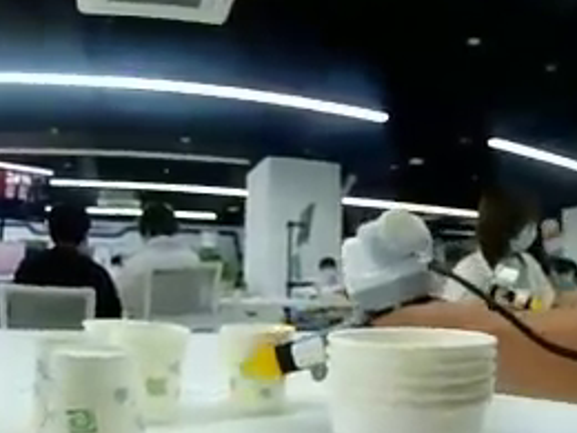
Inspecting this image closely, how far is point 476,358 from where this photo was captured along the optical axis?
15.6cm

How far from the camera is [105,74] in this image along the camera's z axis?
12.284ft

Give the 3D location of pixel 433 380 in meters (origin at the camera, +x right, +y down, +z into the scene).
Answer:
(0.051, 0.057, 0.153)

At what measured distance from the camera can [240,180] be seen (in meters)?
5.459

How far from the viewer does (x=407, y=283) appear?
0.352m

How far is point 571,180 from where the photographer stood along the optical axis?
5056 millimetres

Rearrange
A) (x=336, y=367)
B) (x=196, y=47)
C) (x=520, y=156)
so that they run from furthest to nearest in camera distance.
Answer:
(x=520, y=156)
(x=196, y=47)
(x=336, y=367)

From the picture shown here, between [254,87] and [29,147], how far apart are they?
2902mm

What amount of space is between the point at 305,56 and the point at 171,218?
1783 millimetres

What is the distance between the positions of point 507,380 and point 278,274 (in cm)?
468.3

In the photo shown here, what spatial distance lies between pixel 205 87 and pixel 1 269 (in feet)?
7.611

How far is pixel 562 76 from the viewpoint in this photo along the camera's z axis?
3.372 meters

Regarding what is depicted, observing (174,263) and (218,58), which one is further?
(218,58)

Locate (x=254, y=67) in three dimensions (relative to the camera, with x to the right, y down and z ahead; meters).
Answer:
(-0.281, -1.229, 3.749)

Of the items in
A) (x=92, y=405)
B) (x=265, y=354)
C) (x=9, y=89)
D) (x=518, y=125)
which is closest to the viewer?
(x=92, y=405)

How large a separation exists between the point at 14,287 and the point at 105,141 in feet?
11.774

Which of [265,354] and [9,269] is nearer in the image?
[265,354]

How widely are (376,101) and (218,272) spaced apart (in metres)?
2.513

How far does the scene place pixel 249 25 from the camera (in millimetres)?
3117

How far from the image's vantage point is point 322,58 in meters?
3.579

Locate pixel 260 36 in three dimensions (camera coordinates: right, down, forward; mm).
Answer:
(-199, -1314, 3261)

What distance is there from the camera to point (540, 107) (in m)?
3.961

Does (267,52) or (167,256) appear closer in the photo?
(167,256)
